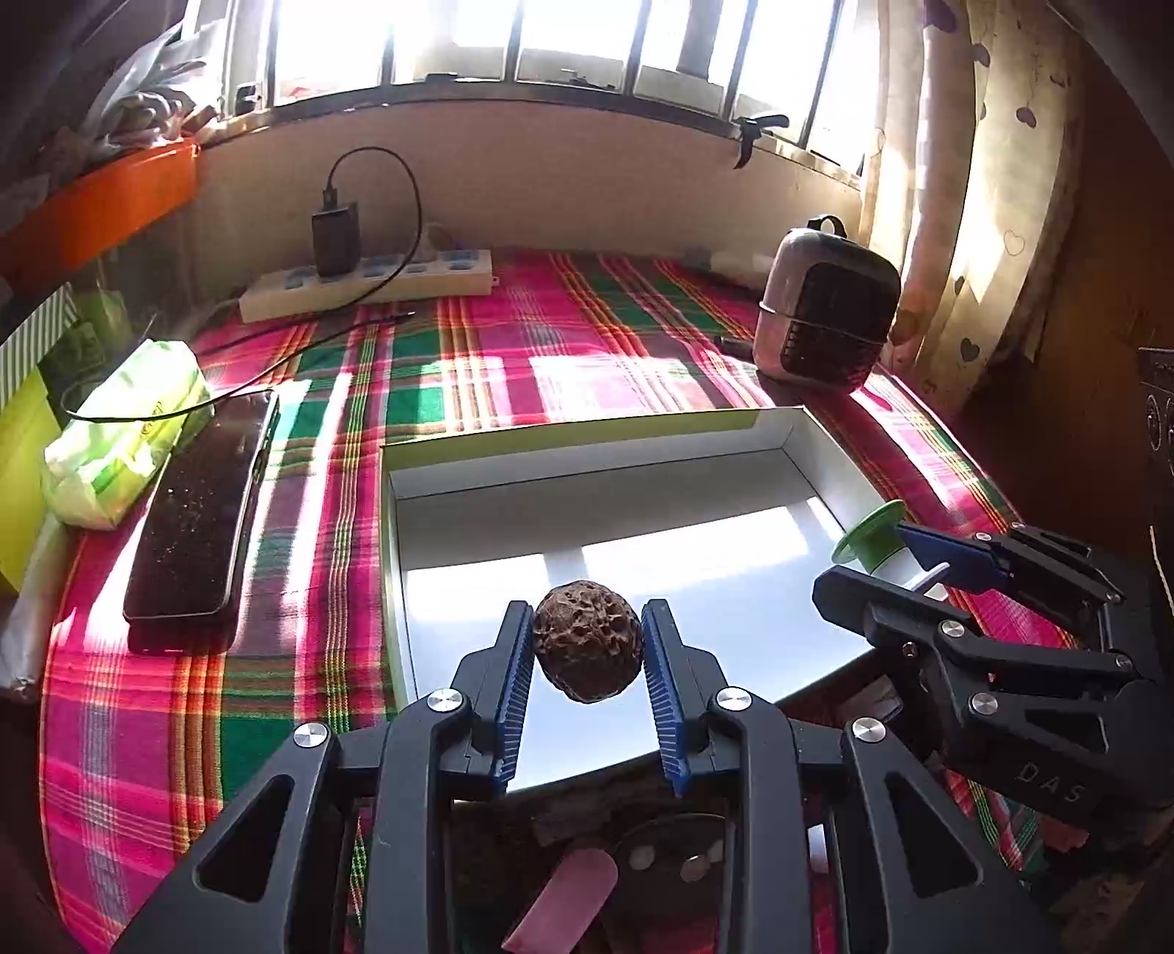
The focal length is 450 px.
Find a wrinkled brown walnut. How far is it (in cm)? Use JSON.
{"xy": [585, 652], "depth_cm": 10.0}
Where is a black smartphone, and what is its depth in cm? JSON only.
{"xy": [197, 514], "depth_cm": 16.7}
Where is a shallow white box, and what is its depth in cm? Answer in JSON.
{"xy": [587, 483], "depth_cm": 23.1}
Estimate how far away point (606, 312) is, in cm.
39.0
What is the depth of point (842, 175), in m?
0.487
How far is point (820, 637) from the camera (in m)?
0.187
